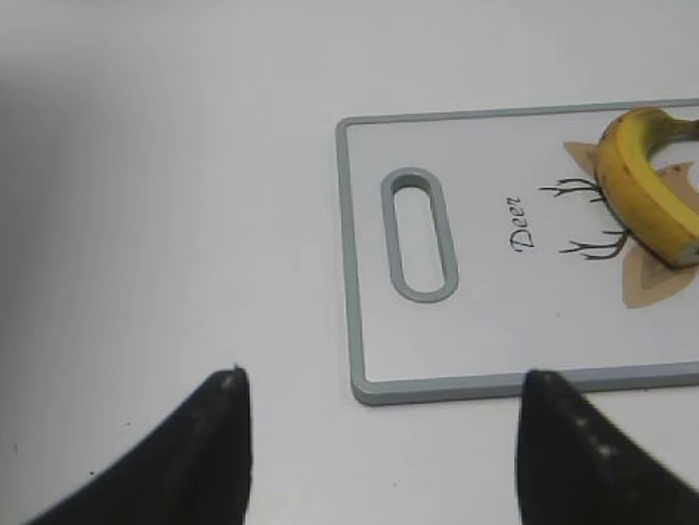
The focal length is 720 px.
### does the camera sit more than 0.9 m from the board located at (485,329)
No

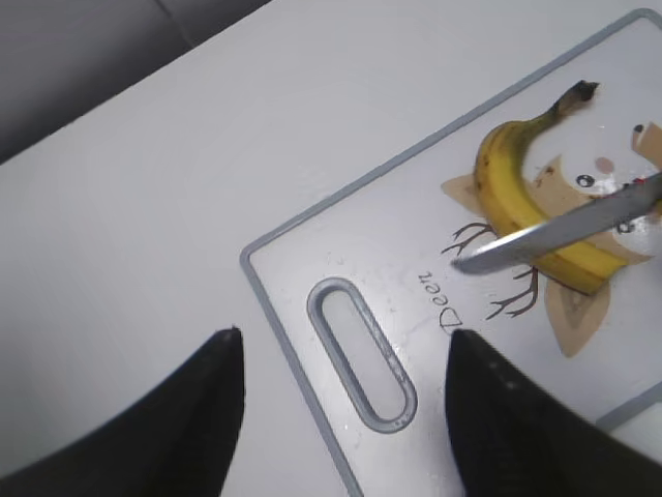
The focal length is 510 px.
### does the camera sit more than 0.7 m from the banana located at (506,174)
No

